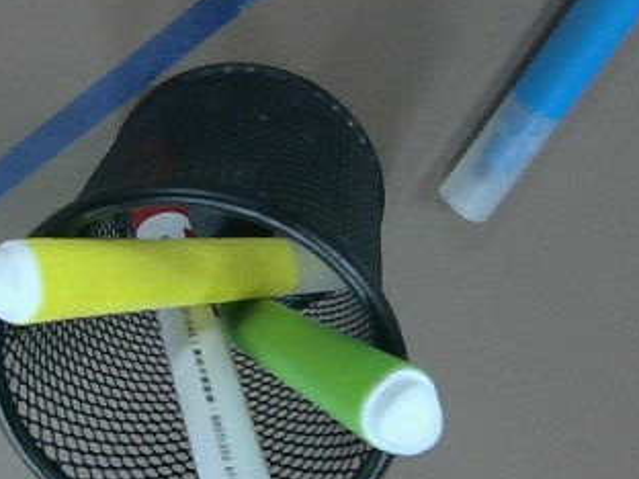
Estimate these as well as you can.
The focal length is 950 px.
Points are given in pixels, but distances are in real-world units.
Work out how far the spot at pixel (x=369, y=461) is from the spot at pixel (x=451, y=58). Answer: Approximately 11.4 cm
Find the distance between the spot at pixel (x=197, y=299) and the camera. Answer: Approximately 21.0 cm
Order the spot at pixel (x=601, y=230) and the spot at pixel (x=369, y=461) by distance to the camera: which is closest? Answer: The spot at pixel (x=369, y=461)
